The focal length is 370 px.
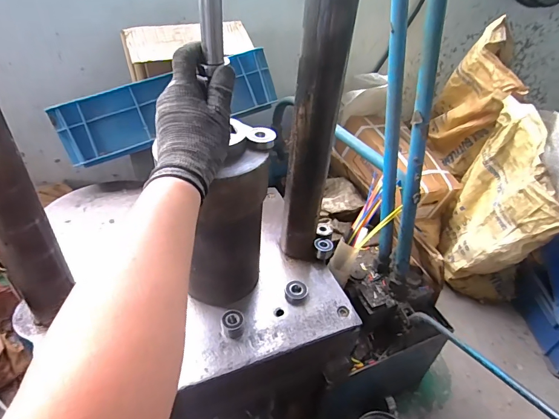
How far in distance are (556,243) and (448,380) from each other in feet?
1.708

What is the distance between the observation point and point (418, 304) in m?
0.773

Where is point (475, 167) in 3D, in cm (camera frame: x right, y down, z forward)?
(56.8, -12.1, 105.7)

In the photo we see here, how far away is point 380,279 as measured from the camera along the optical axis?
0.776 meters

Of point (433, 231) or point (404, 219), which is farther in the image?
point (433, 231)

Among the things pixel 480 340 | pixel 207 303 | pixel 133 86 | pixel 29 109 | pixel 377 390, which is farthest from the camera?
pixel 480 340

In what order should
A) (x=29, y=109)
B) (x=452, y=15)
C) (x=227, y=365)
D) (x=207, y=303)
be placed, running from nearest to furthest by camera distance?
1. (x=227, y=365)
2. (x=207, y=303)
3. (x=29, y=109)
4. (x=452, y=15)

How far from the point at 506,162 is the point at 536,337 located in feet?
1.897

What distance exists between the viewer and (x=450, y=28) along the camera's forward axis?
52.59 inches

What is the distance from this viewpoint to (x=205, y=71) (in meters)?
0.419

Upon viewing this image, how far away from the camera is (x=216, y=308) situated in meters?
0.594

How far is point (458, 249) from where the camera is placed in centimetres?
109.3

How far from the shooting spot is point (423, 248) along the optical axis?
0.763m

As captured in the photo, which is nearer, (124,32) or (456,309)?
(124,32)

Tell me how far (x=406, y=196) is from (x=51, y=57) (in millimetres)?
879

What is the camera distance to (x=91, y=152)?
2.448 feet

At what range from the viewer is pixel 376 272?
78.6 cm

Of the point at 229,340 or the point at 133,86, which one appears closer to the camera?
the point at 229,340

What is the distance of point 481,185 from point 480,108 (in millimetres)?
223

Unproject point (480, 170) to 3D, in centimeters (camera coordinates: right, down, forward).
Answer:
(56.5, -10.9, 102.7)

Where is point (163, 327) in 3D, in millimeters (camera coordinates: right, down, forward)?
(-77, 79, 253)

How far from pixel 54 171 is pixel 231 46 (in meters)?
0.627

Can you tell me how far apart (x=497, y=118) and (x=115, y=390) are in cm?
110.3
